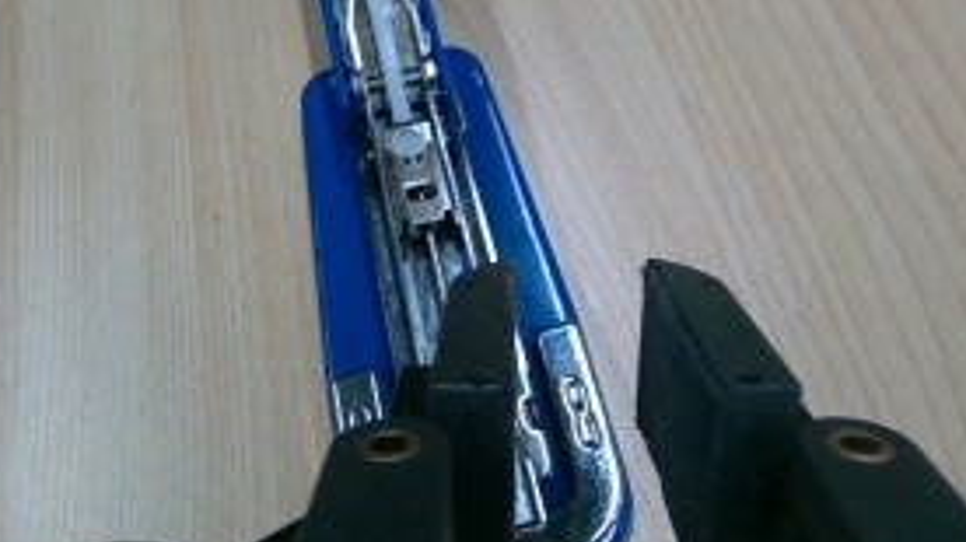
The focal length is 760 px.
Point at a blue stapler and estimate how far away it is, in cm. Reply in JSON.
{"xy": [421, 204], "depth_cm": 15.6}
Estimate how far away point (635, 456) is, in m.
0.167
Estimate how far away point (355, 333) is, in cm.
16.4
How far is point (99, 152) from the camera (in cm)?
19.8
